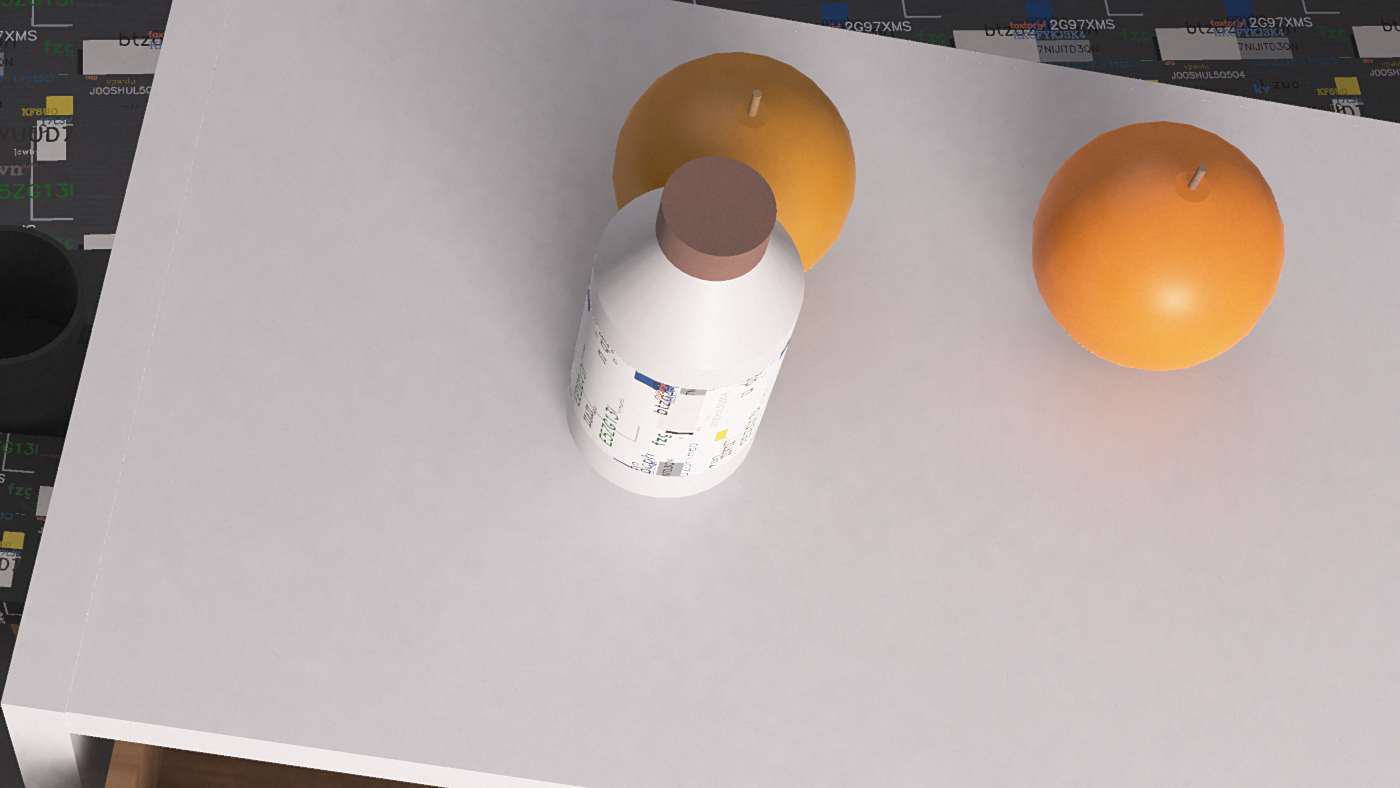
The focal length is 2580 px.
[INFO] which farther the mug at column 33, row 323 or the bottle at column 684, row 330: The mug
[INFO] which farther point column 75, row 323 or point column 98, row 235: Point column 98, row 235
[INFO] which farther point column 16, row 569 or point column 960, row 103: Point column 16, row 569
